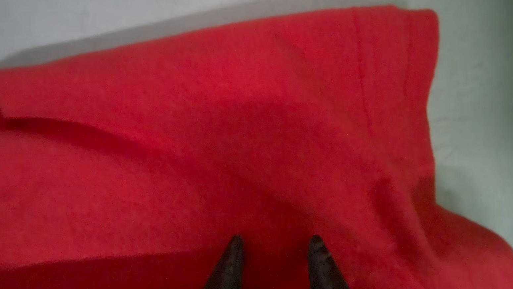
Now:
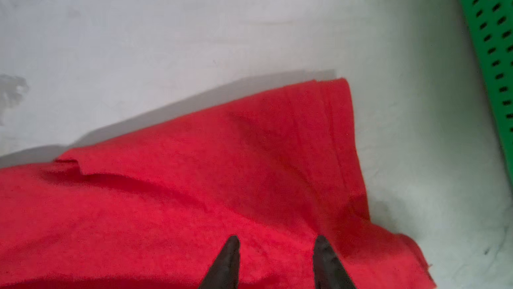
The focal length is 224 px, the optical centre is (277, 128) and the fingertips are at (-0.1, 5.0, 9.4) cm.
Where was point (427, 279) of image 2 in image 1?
out of view
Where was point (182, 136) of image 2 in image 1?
[190, 61]
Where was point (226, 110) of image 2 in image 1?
[266, 29]
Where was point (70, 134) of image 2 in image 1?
out of view
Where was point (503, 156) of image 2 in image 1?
out of view
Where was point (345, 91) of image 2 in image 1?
[433, 28]
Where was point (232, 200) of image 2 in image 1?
[262, 169]
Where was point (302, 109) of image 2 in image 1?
[374, 44]
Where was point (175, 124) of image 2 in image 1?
[180, 43]
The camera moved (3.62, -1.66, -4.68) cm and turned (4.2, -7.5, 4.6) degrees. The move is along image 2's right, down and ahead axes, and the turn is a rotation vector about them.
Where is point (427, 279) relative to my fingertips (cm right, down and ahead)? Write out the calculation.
Match in image 1: out of view, so can't triangulate
Depth by eye ≈ 12.0 cm
Right of the camera ≈ 8.1 cm
Down from the camera ≈ 7.6 cm
From the fingertips = (right, down, depth) - fingertips = (8.1, 7.6, 12.0) - (-0.1, 5.0, 9.4) = (8.2, 2.6, 2.6) cm
Would the fingertips close on that exact spot? no
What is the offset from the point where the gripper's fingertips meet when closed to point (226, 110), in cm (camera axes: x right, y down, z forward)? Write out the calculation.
Match in image 1: (266, 29)
Lens distortion: small
Corrected for the turn = (266, 29) rotated by (-4.2, 7.5, -4.6) degrees = (288, 48)
Parallax in x = 288 - 226 = 62 px
Pixels from centre = 288 - 277 = 11 px
Depth = (focal length × move right - pixels from centre × move ahead) / parallax = (224 × 3.62 - 11 × (-4.68)) / 62 = (810.88 - (-51.48)) / 62 = 862.36 / 62 = 13.9 cm
Right of the camera = (x - centre x) × depth / focal length = (226 - 277) × 13.9 / 224 = -3.2 cm
Down from the camera = (y - centre y) × depth / focal length = (110 - 128) × 13.9 / 224 = -1.1 cm
From the fingertips = (right, down, depth) - fingertips = (-3.2, -1.1, 13.9) - (-0.1, 5.0, 9.4) = (-3.1, -6.1, 4.5) cm
Would the fingertips close on that exact spot? no
